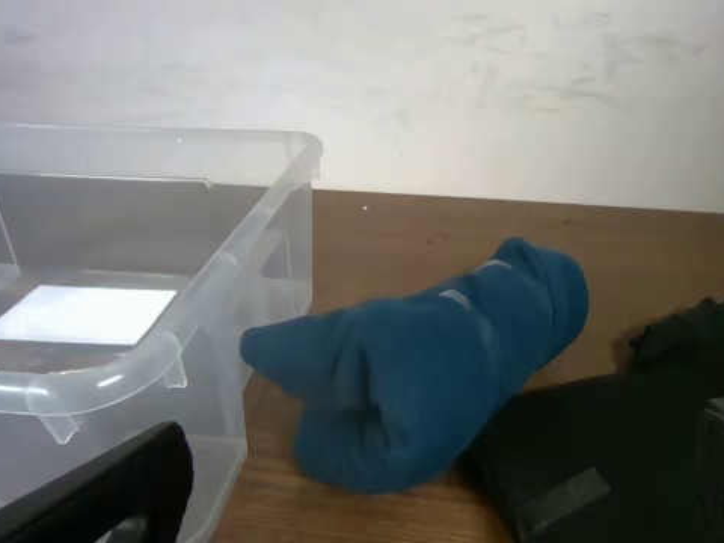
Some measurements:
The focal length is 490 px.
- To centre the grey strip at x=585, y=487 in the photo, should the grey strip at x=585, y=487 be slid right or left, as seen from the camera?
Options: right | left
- left
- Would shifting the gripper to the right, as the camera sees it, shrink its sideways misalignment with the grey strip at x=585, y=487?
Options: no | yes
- yes
